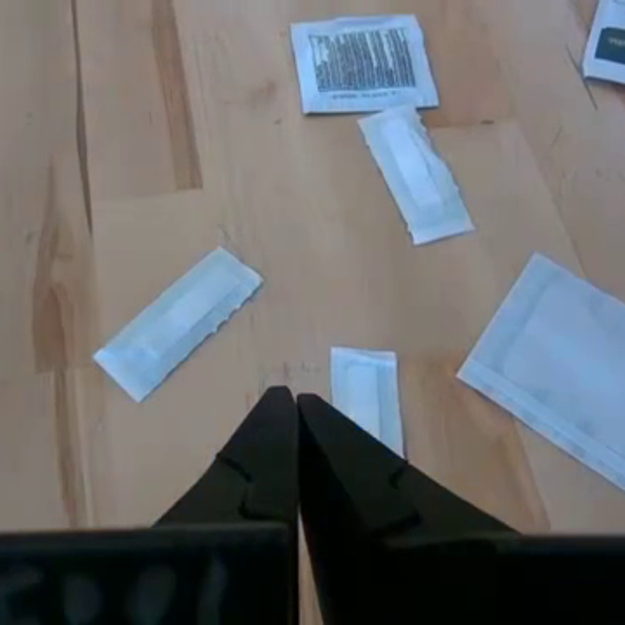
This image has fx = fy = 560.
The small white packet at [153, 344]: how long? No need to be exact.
About 6 cm
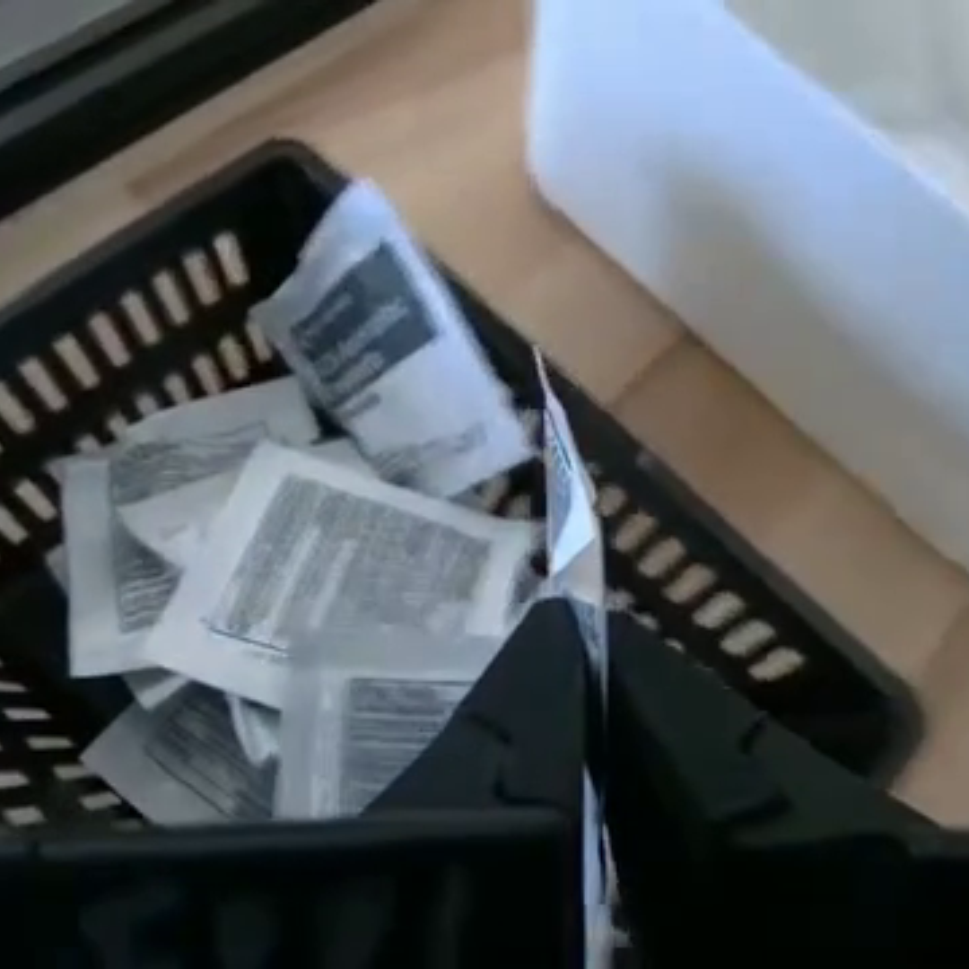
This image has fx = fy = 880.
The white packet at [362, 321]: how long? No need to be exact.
About 6 cm
